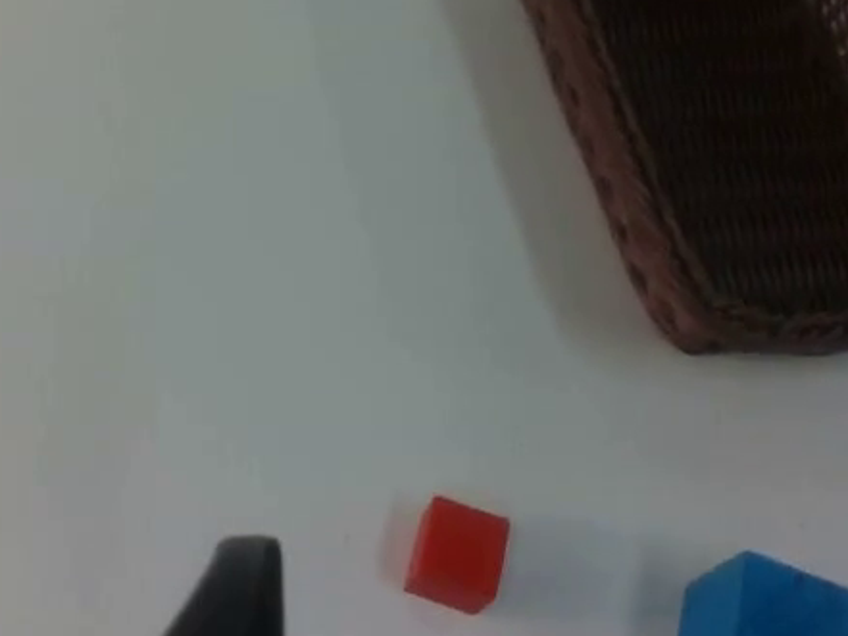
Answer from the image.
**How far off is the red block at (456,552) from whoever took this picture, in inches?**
16.3 in

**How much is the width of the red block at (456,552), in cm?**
3.2 cm

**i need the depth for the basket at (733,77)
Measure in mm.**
576 mm

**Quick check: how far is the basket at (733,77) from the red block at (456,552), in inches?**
11.6 in

